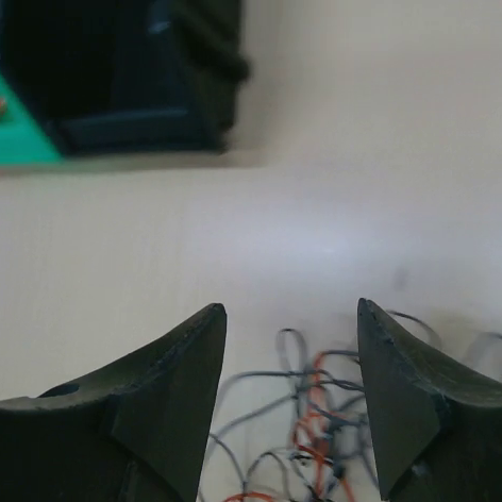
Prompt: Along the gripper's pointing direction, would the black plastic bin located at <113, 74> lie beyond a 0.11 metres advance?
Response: yes

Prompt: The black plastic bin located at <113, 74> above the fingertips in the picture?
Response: yes

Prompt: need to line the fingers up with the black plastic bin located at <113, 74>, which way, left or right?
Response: left

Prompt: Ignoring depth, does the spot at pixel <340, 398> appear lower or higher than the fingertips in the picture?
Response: lower

